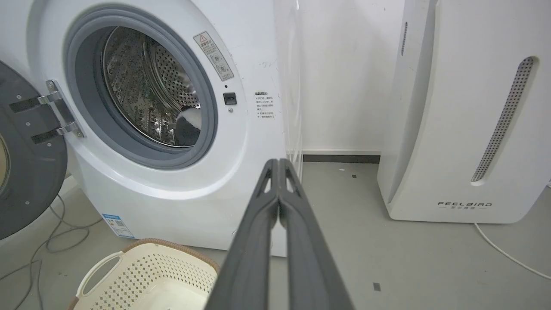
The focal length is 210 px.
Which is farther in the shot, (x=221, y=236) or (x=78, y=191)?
(x=78, y=191)

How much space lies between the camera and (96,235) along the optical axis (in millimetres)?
773

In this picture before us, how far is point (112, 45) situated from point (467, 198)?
1004 mm

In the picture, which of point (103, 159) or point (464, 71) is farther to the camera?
point (103, 159)

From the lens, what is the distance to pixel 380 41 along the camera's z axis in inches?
27.91

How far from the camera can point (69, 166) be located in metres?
0.560

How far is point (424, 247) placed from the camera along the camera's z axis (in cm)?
60.0

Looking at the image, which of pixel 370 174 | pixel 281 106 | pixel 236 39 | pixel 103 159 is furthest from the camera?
pixel 370 174

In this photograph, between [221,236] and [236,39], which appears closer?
[236,39]

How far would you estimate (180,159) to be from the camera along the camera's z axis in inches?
19.43

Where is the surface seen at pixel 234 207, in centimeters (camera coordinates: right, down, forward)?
(-9.4, 13.3, 51.7)

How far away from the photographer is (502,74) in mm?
393

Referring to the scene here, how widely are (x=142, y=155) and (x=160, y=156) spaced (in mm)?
43

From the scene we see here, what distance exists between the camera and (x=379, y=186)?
784 millimetres

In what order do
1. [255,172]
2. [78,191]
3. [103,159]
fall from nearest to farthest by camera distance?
1. [255,172]
2. [103,159]
3. [78,191]

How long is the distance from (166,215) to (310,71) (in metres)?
0.691

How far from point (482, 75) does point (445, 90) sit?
0.067m

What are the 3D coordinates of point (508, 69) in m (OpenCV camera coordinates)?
(0.459, -0.162, 0.386)

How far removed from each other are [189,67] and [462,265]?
2.677ft

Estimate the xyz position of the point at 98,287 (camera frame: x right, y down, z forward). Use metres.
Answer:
(-0.403, 0.312, 0.469)

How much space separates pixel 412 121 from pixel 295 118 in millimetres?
298

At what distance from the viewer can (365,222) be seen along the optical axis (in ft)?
2.305

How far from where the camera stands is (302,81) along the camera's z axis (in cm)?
83.0
